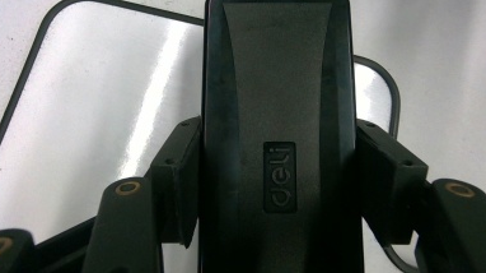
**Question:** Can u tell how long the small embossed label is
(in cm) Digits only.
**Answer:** 1.9

